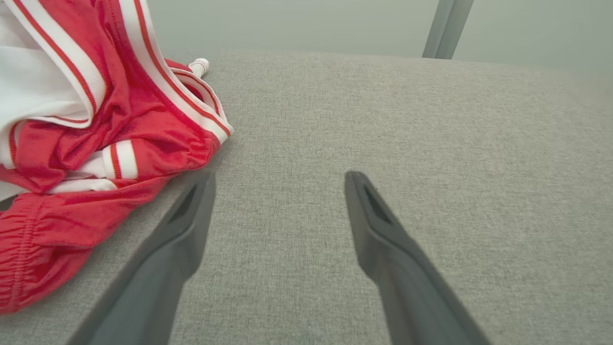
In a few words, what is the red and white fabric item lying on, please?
A grey, fabric-like surface.
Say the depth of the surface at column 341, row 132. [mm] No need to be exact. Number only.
275
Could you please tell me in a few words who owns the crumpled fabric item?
Can't tell from the photo.
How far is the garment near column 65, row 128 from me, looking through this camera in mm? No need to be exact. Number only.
175
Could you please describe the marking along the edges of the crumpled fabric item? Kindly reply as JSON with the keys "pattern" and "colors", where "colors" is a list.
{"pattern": "stripes", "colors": ["red", "white"]}
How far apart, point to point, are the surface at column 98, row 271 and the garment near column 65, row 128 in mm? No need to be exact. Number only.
86
